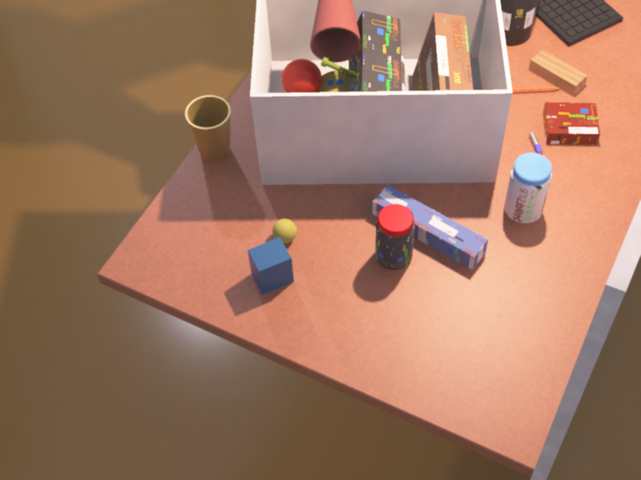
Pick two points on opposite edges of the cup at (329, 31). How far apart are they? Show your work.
True span ≈ 7.3 cm
Opposite edges: (312, 31), (357, 31)
Span in the image = 357 − 312 = 45 px
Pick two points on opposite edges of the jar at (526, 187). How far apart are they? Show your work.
True span ≈ 6.3 cm
Opposite edges: (508, 183), (547, 192)
Span in the image = √((547 − 508)² + (192 − 183)²) = 40 px
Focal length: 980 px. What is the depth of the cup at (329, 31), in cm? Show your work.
Distance = focal length × true span ÷ span in the image = 980 × 7.3 ÷ 45 = 159.0 cm
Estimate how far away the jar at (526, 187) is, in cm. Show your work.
Distance = focal length × true span ÷ span in the image = 980 × 6.3 ÷ 40 = 154.3 cm
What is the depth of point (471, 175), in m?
1.66
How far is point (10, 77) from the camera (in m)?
2.81
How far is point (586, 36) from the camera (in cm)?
185.4
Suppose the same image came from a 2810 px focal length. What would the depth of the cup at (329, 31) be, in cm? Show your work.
Distance = focal length × true span ÷ span in the image = 2810 × 7.3 ÷ 45 = 455.8 cm
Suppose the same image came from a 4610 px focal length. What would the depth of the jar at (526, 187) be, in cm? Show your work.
Distance = focal length × true span ÷ span in the image = 4610 × 6.3 ÷ 40 = 726.1 cm
